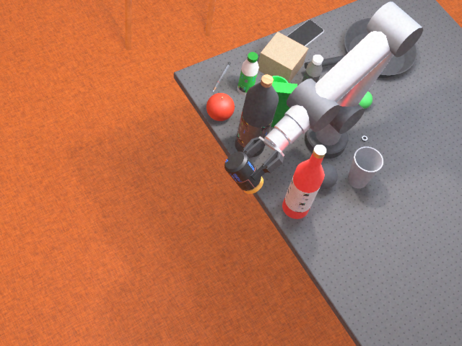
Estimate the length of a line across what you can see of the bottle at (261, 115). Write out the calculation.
Physical size ≈ 8.3 cm
Edge pixels: (242, 110), (273, 118)
Size in pixels = sqrt((273 - 242)^2 + (118 - 110)^2) = 32 px
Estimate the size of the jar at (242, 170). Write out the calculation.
Physical size ≈ 11.9 cm
Edge pixels: (230, 155), (257, 190)
Size in pixels = sqrt((257 - 230)^2 + (190 - 155)^2) = 44 px
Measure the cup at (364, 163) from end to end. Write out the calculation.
Physical size ≈ 12.3 cm
Edge pixels: (349, 182), (376, 150)
Size in pixels = sqrt((376 - 349)^2 + (182 - 150)^2) = 42 px
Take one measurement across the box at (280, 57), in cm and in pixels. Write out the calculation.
Physical size ≈ 12.7 cm
Edge pixels: (263, 48), (299, 68)
Size in pixels = sqrt((299 - 263)^2 + (68 - 48)^2) = 41 px
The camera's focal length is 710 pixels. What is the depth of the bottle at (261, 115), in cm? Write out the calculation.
Depth = focal length * physical size / size in pixels = 710 * 8.3 / 32 = 184.2 cm
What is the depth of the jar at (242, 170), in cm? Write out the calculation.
Depth = focal length * physical size / size in pixels = 710 * 11.9 / 44 = 192.0 cm
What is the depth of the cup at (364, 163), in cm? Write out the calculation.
Depth = focal length * physical size / size in pixels = 710 * 12.3 / 42 = 207.9 cm
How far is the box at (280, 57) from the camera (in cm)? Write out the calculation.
Depth = focal length * physical size / size in pixels = 710 * 12.7 / 41 = 219.9 cm
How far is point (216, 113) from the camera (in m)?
2.07
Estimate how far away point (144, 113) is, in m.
3.06
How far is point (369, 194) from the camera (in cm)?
205.9
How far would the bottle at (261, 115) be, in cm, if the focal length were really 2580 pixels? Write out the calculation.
Depth = focal length * physical size / size in pixels = 2580 * 8.3 / 32 = 669.2 cm
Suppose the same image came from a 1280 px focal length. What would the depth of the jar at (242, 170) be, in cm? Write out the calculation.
Depth = focal length * physical size / size in pixels = 1280 * 11.9 / 44 = 346.2 cm
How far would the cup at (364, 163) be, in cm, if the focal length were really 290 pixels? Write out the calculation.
Depth = focal length * physical size / size in pixels = 290 * 12.3 / 42 = 84.9 cm
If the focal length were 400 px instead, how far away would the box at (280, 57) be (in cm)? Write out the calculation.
Depth = focal length * physical size / size in pixels = 400 * 12.7 / 41 = 123.9 cm
